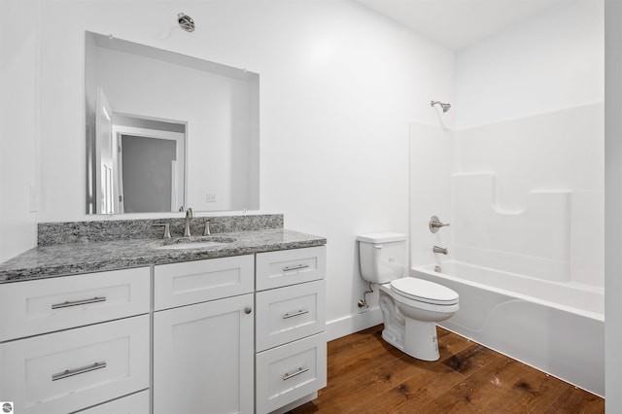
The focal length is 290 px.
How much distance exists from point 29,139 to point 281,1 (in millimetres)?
1663

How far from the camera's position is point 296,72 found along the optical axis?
2.06m

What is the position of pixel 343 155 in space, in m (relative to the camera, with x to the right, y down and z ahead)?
(0.26, -0.41, 2.31)

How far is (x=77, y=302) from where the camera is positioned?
98 centimetres

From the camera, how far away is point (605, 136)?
1.10 metres

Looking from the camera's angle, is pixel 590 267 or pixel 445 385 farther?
pixel 590 267

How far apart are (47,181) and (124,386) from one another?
1.00m

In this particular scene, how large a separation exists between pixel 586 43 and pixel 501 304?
209 cm

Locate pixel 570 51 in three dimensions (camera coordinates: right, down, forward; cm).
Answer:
(206, -124, 231)

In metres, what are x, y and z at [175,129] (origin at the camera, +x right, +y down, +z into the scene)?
(-0.77, -0.44, 1.66)

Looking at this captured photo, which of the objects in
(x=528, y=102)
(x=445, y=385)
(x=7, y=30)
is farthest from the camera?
(x=528, y=102)

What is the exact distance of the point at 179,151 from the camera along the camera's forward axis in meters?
1.68

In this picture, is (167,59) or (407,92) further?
(407,92)

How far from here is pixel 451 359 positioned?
2.00m

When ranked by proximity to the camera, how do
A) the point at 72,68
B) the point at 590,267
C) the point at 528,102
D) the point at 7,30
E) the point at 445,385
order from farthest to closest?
1. the point at 528,102
2. the point at 590,267
3. the point at 445,385
4. the point at 72,68
5. the point at 7,30

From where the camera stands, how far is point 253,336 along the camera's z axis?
132 centimetres

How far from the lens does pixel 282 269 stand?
1.41 m

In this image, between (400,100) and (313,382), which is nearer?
(313,382)

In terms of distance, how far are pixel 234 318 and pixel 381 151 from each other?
6.09 ft

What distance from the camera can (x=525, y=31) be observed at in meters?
2.58

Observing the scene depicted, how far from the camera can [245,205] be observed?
1.87 meters

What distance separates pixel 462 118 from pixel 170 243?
3.01 m

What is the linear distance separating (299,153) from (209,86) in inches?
28.0
